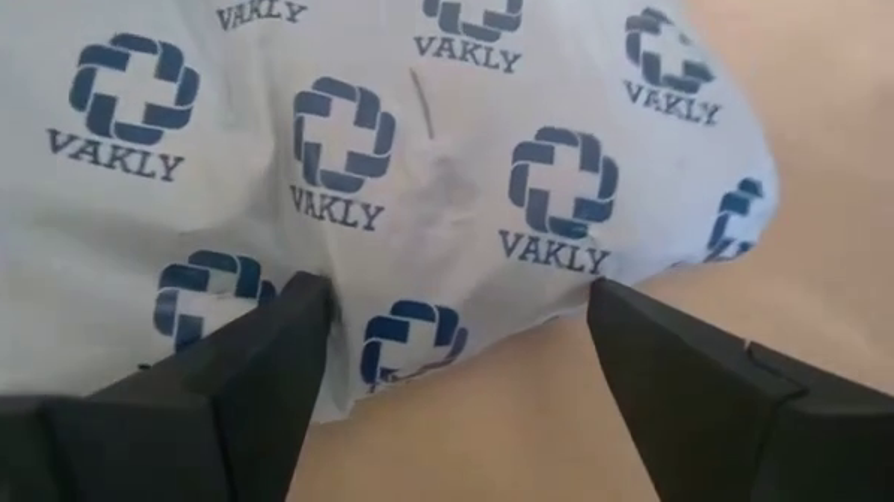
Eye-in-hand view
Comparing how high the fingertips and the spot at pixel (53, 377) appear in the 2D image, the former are higher.
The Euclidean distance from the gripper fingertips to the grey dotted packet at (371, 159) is 0.040 metres.
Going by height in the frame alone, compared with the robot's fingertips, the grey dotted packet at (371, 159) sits higher.
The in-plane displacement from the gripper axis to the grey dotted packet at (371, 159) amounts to 0.020 metres to the left and 0.034 metres up.
